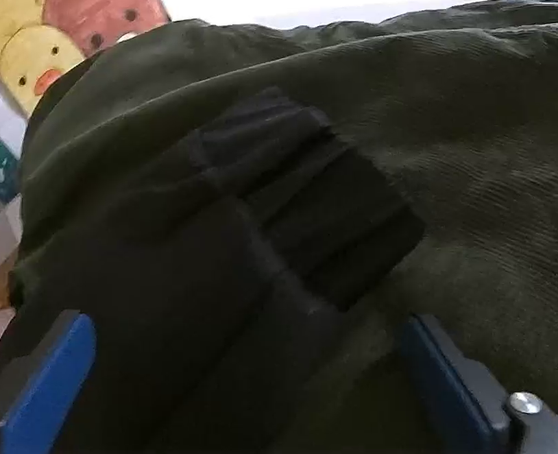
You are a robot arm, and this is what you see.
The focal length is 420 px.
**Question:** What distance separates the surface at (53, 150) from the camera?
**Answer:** 0.254 m

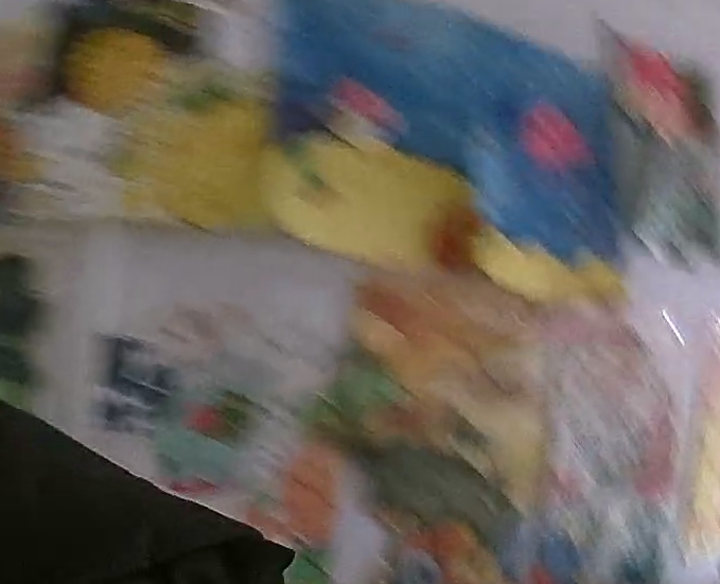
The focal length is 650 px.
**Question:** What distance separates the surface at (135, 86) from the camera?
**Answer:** 0.646 m

